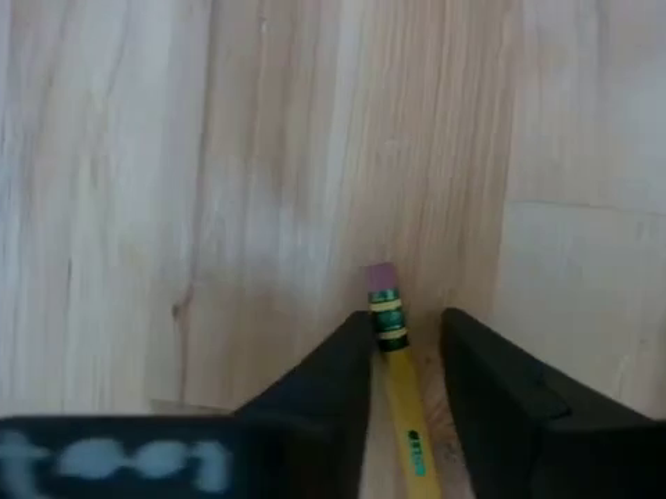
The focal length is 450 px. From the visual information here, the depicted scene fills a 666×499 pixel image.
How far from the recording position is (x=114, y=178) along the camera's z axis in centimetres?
11.9

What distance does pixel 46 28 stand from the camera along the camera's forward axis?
12.1 cm

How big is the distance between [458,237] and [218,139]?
0.064 metres

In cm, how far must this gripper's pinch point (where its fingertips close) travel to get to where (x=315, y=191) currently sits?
4.2

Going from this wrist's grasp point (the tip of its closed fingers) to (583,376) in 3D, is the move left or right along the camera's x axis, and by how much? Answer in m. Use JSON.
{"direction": "right", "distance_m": 0.040}

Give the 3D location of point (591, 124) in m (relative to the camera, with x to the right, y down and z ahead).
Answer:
(0.060, -0.029, 0.100)

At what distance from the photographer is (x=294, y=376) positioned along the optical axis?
2.83 inches

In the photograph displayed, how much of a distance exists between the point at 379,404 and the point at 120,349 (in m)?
0.068

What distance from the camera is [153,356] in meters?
0.118

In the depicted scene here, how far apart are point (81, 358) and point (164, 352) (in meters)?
0.023

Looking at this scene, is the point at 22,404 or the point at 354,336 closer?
the point at 354,336

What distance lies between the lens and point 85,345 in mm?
121

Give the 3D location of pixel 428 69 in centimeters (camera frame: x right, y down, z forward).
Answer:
(2.3, -4.3, 10.6)

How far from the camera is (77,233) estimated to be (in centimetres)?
12.1

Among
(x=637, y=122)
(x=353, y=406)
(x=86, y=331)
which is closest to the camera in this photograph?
(x=353, y=406)

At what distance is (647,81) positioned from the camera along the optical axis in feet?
0.321

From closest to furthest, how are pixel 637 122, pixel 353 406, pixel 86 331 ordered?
pixel 353 406 < pixel 637 122 < pixel 86 331

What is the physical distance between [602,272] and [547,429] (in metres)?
0.061

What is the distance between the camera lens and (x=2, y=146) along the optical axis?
0.405ft

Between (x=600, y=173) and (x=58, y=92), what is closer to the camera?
(x=600, y=173)

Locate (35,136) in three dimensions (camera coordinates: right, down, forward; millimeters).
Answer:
(-76, -29, 122)

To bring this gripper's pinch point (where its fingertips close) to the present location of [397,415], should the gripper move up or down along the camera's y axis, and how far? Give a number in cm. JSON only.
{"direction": "down", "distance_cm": 1.9}

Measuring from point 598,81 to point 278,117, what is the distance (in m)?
0.076

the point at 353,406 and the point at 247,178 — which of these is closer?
the point at 353,406

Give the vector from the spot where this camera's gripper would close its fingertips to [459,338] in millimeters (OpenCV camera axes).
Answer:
(6, -3, -22)

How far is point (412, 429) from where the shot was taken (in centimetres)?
10.4

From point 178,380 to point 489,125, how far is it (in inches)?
3.91
